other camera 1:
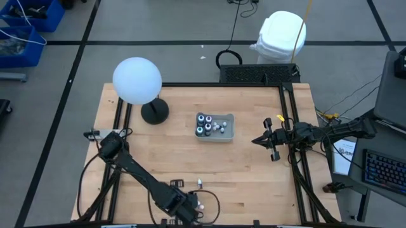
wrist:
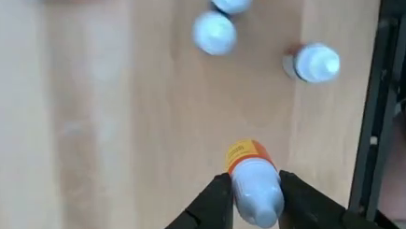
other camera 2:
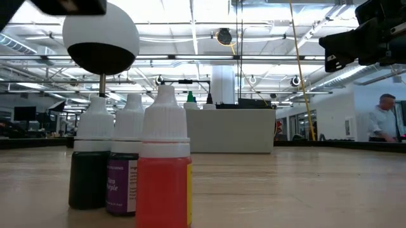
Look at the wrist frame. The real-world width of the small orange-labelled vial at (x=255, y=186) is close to 1.5 cm.
